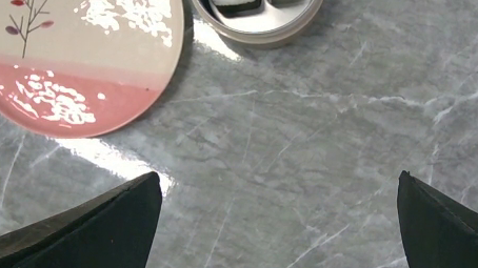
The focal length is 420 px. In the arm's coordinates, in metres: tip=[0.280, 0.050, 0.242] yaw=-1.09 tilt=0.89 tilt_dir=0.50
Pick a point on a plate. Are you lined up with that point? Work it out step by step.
Plate: pixel (67, 19)
Where the gripper would land if it went straight down: (293, 155)
Error right in the picture ≈ -0.208 m
Error up in the picture ≈ 0.127 m
Picture right, in the arm's axes = (cos(yaw), sin(yaw)) = (cos(-1.09), sin(-1.09)) = (0.462, -0.887)
Picture up, in the arm's axes = (-sin(yaw), cos(yaw)) = (0.887, 0.462)
Move = error right × picture right + error up × picture up = -0.208 × (0.462, -0.887) + 0.127 × (0.887, 0.462) = (0.017, 0.243) m
Goal = tip + move = (0.280, 0.050) + (0.017, 0.243) = (0.297, 0.293) m
Length of the move = √(0.017² + 0.243²) = 0.244 m
Lined up (within 0.02 m)? 0.244 ≥ 0.02, so no
